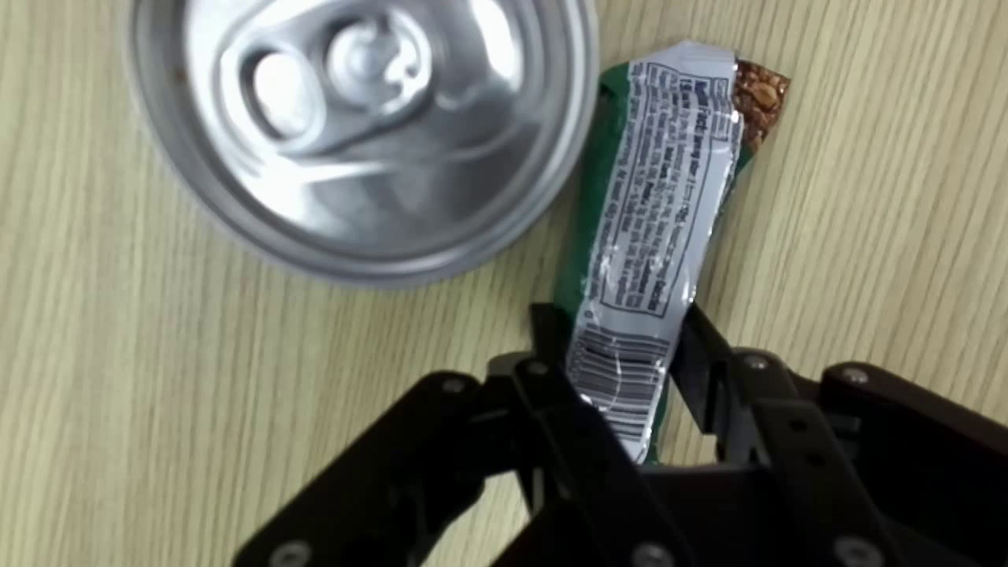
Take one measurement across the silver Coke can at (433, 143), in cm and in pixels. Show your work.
Real size ≈ 5.1 cm
Edge pixels: (161, 143), (583, 143)
Size in the image = 583 − 161 = 422 px
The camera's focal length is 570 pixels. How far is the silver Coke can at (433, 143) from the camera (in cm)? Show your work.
Depth = focal length × real size ÷ size in the image = 570 × 5.1 ÷ 422 = 6.9 cm
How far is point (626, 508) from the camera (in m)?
0.076
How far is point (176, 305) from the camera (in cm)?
17.7
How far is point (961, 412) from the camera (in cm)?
10.8
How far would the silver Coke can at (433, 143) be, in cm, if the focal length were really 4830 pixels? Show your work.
Depth = focal length × real size ÷ size in the image = 4830 × 5.1 ÷ 422 = 58.4 cm
